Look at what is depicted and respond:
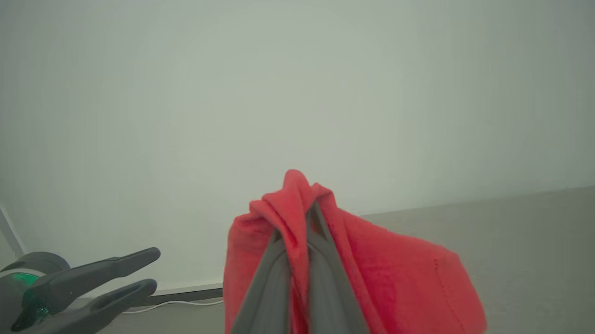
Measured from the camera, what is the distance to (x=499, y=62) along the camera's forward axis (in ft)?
2.110

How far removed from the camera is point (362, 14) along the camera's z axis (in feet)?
1.974

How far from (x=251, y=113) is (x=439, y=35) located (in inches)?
22.34

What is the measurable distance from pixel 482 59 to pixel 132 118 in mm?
1034

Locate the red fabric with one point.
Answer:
(353, 264)

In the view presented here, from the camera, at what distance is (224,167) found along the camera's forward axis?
2.392ft

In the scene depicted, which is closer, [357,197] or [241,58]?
[241,58]

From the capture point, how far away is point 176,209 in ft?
2.517

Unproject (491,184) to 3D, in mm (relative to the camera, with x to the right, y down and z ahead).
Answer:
(668, 0, 777)

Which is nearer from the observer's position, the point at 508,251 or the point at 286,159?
the point at 508,251

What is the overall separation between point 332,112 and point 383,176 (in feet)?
0.876

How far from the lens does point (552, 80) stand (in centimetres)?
66.3

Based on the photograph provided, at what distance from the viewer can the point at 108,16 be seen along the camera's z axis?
0.599m

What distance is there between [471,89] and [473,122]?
9.9 centimetres

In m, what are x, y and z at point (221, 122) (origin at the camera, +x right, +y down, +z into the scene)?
(-0.225, -0.188, 0.688)

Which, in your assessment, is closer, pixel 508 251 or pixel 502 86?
pixel 508 251

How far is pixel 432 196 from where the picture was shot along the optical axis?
782mm

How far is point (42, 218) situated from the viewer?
0.753 m
